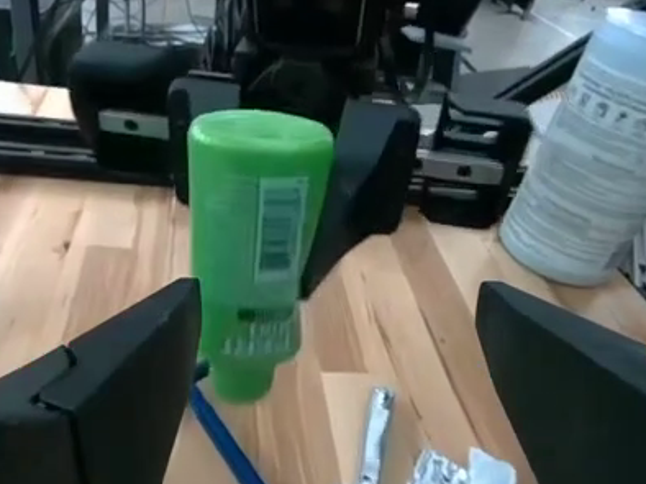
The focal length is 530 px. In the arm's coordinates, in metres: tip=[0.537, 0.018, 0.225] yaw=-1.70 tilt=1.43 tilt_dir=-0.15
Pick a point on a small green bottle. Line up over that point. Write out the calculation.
Small green bottle: pixel (258, 151)
Going straight down, the gripper lands: below the image
Error right in the image ≈ -0.023 m
Error up in the image ≈ 0.032 m
Image right, in the arm's axes = (cos(yaw), sin(yaw)) = (cos(-1.70), sin(-1.70)) = (-0.129, -0.992)
Image up, in the arm's axes = (-sin(yaw), cos(yaw)) = (0.992, -0.129)
Move = error right × image right + error up × image up = -0.023 × (-0.129, -0.992) + 0.032 × (0.992, -0.129) = (0.035, 0.019) m
Target = tip + move = (0.537, 0.018) + (0.035, 0.019) = (0.572, 0.037) m
Length of the move = √(0.035² + 0.019²) = 0.040 m
Lined up to begin with (within 0.02 m)? 0.040 ≥ 0.02, so no
